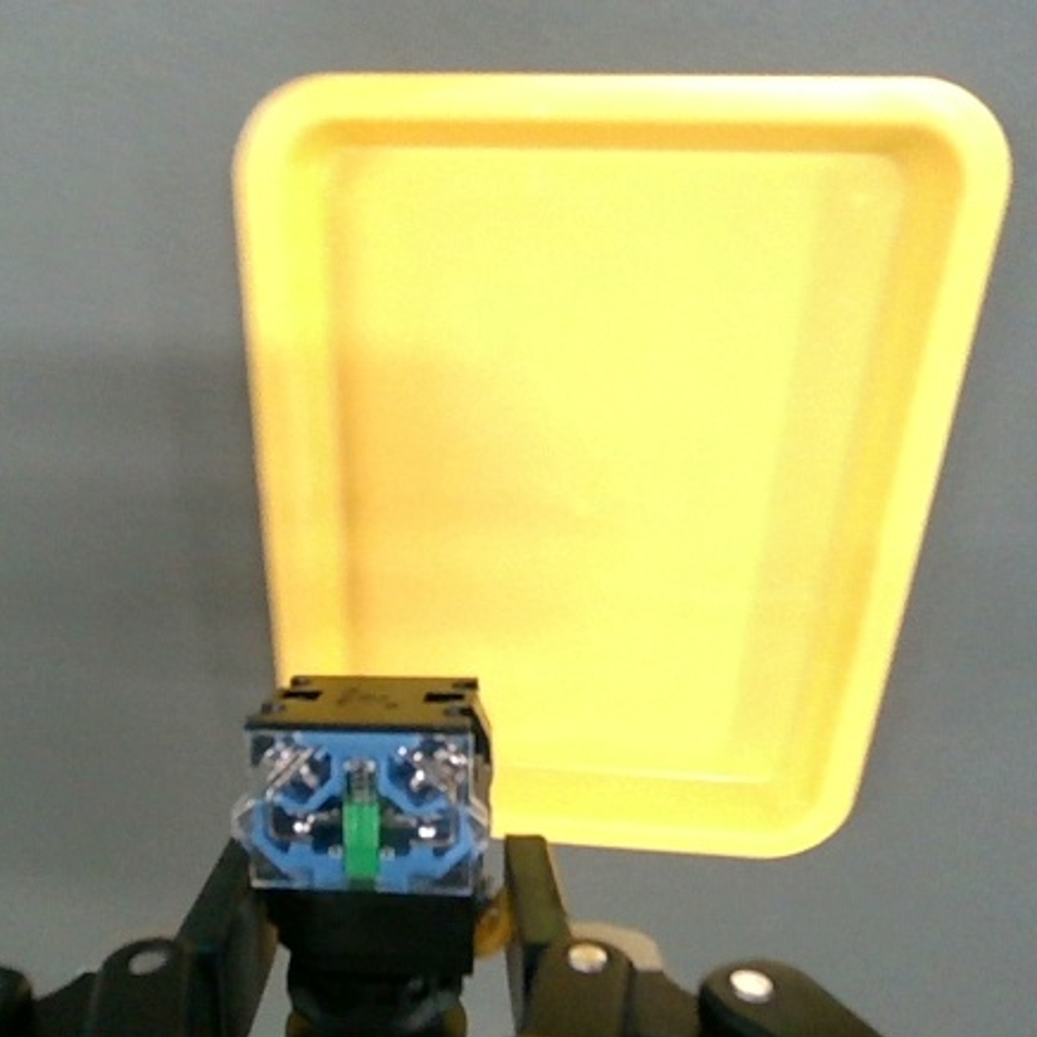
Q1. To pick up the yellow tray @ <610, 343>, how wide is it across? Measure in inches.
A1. 10.4 inches

